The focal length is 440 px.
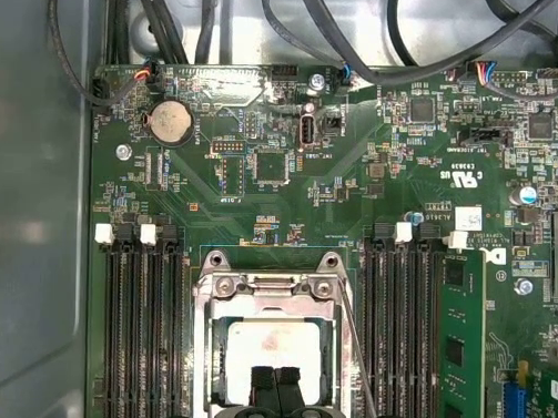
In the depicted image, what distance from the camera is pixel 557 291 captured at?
216 millimetres

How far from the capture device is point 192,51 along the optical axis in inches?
9.15

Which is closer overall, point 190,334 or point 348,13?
point 190,334

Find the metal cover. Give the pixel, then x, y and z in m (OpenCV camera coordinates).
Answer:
(270, 291), at (-0.004, 0.038, 0.206)

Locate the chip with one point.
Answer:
(270,338)

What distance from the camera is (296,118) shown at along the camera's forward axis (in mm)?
217

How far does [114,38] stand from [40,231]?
11.7 centimetres

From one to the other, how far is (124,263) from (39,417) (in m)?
0.073

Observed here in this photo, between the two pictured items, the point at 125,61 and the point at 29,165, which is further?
the point at 125,61

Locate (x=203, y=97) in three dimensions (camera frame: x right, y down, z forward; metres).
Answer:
(-0.037, -0.055, 0.216)

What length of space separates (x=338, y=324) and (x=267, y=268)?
4.3 centimetres

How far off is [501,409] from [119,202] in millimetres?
210

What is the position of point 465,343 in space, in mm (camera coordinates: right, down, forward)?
(79, 57, 191)

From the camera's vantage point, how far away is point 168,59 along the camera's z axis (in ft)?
0.736

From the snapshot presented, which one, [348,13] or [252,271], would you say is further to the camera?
[348,13]

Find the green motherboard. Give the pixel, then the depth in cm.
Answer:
(264,213), 21.4 cm

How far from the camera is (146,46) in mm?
230

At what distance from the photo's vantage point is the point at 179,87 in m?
0.216

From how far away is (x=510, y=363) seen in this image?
0.709 feet

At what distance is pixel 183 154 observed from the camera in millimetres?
214
